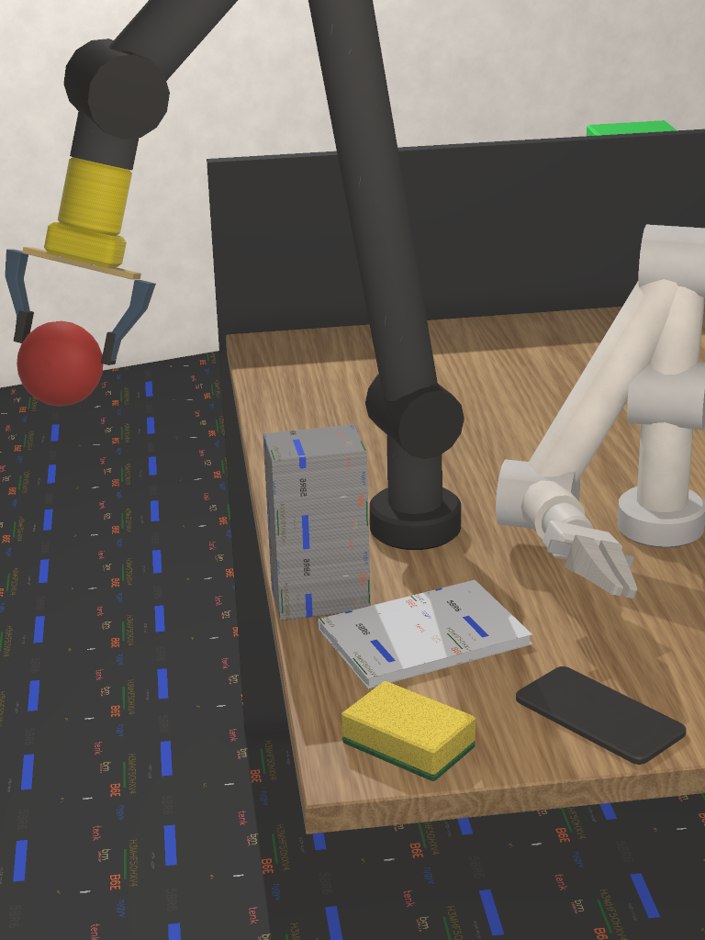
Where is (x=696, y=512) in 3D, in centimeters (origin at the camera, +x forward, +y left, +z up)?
(176.5, -36.9, -4.6)

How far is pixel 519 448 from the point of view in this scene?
2.00 meters

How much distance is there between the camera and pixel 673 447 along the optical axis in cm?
173.4

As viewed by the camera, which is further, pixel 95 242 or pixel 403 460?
pixel 403 460

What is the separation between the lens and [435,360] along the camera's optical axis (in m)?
2.27

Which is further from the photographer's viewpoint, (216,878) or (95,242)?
(216,878)

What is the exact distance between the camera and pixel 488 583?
1710mm

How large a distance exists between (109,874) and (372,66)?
4.339 ft

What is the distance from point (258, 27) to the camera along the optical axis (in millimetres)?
3915

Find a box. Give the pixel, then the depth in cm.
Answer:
(318, 520), 161.2 cm

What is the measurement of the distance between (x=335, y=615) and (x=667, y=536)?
1.251 feet

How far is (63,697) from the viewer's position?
9.169 ft

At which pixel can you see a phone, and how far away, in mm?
(601, 714), 1476 mm

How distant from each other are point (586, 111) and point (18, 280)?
3.03 m

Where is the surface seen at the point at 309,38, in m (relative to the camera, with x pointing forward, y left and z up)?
(3.973, 0.103, 1.044)

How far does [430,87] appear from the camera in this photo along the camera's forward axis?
414.4cm

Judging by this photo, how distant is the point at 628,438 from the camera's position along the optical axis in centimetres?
202.2

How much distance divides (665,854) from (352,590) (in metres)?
0.96

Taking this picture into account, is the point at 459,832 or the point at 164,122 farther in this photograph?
the point at 164,122
